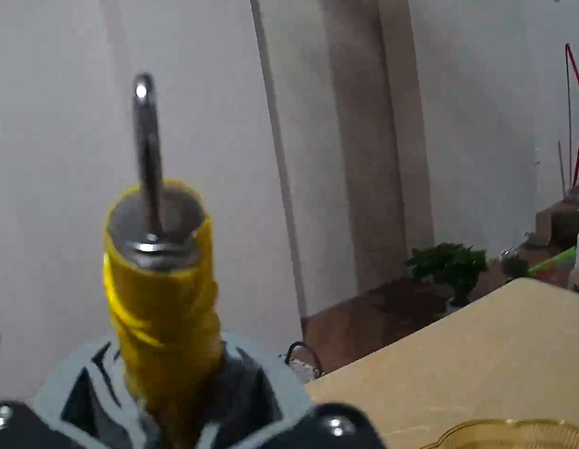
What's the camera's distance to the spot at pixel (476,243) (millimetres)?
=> ~2537 millimetres
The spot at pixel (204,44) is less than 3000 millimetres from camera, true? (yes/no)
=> yes
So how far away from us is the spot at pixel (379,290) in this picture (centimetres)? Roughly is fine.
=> ~246 centimetres
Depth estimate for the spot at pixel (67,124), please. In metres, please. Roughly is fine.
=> ~1.52 metres
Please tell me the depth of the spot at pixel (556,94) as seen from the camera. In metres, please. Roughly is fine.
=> ~3.14 metres
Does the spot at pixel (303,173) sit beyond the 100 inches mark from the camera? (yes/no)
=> no
